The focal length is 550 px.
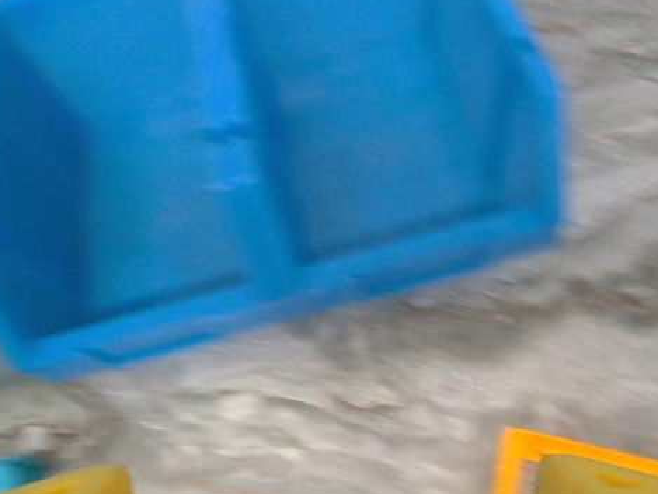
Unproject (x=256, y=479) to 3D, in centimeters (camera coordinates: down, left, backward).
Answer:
(12.9, 4.0, -29.6)

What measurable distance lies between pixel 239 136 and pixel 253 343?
13.2 centimetres

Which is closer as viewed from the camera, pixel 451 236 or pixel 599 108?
pixel 451 236

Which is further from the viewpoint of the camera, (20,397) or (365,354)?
(20,397)

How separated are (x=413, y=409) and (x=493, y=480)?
54 mm

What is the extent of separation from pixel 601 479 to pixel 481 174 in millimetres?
293

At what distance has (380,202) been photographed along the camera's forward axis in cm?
36.2

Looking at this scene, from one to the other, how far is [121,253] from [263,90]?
148 mm

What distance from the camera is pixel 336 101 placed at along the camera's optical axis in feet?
1.34

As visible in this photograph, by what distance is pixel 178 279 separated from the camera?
0.36m

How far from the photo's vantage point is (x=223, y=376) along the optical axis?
32.7 cm

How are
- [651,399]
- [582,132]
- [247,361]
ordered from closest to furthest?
[651,399] → [247,361] → [582,132]

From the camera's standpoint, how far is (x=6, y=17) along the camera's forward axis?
1.180 feet

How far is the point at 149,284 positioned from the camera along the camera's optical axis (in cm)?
36.3

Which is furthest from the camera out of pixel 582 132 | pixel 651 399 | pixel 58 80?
pixel 58 80

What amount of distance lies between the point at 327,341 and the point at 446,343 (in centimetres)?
7.0

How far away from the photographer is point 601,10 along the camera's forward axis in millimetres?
409

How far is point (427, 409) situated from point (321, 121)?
216mm

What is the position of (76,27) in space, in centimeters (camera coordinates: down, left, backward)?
(-14.8, 17.1, -37.6)

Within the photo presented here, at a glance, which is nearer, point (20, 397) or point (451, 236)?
point (451, 236)

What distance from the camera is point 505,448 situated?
0.906 ft

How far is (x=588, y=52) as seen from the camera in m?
0.39

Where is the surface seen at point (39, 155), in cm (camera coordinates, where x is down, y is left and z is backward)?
(-6.0, 18.9, -36.0)
